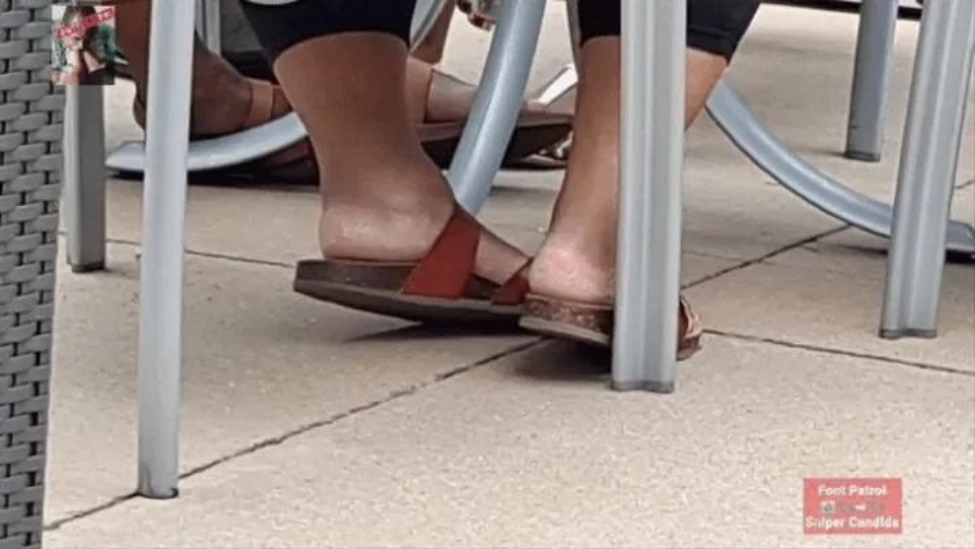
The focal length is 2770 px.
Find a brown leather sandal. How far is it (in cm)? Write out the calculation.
Pixel: (421, 283)
Edge pixels: (294, 281), (527, 286)
Apparent size = √((527 - 294)² + (286 - 281)²) = 233 px
Physical size ≈ 20.2 cm
Distance from the camera = focal length × physical size / apparent size = 2770 × 20.2 / 233 = 240.1 cm
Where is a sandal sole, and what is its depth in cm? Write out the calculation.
Pixel: (578, 332)
Edge pixels: (524, 315), (699, 350)
Apparent size = √((699 - 524)² + (350 - 315)²) = 178 px
Physical size ≈ 14.9 cm
Distance from the camera = focal length × physical size / apparent size = 2770 × 14.9 / 178 = 231.9 cm
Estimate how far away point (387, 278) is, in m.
2.389
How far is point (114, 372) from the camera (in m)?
2.321
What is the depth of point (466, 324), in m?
2.479
